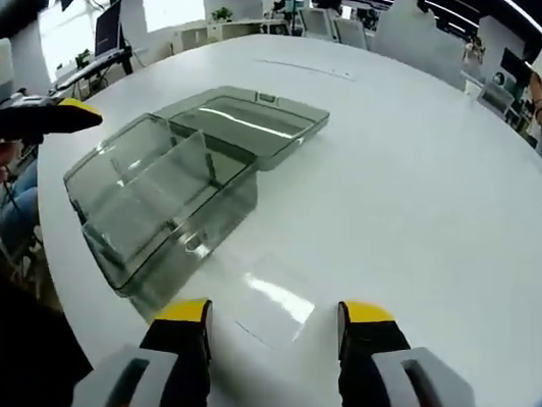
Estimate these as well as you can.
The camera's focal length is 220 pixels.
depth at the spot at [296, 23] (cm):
305.1
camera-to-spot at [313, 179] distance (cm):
18.9
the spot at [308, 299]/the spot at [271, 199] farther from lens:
spot at [271, 199]
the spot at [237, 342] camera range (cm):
10.6
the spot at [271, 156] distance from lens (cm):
14.6
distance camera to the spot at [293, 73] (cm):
39.3
